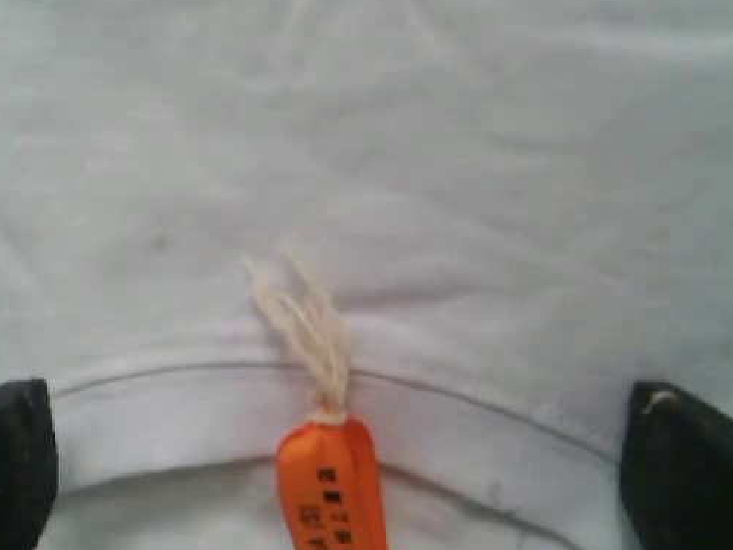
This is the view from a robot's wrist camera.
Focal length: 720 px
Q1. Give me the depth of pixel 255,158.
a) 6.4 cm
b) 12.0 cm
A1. b

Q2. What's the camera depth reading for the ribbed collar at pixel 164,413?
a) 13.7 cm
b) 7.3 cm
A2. a

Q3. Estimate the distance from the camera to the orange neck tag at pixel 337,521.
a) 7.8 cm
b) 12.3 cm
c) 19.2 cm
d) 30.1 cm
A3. b

